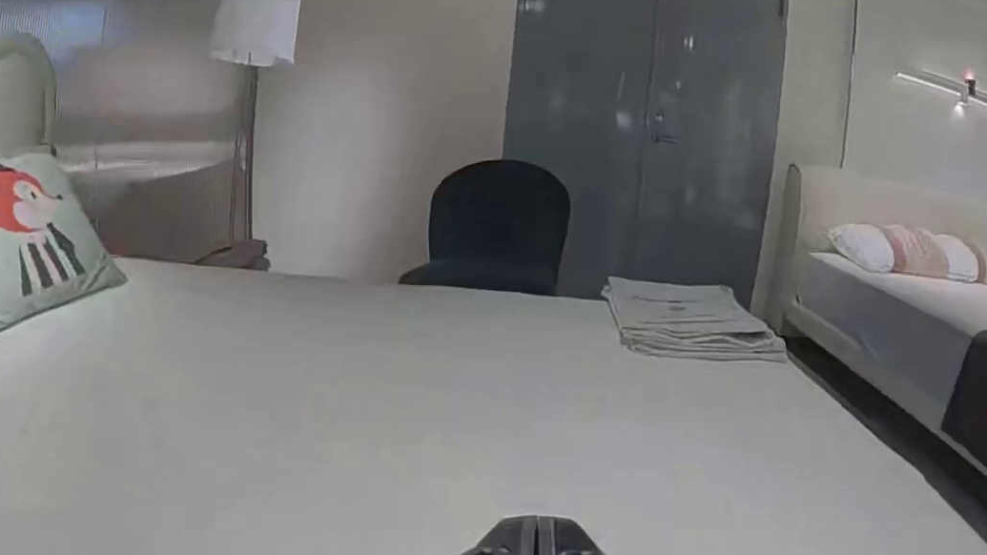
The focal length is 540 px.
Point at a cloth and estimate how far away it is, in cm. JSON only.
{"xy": [700, 323], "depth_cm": 99.4}
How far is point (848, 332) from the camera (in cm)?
209.1
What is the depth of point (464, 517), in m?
0.46
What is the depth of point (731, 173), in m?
2.73
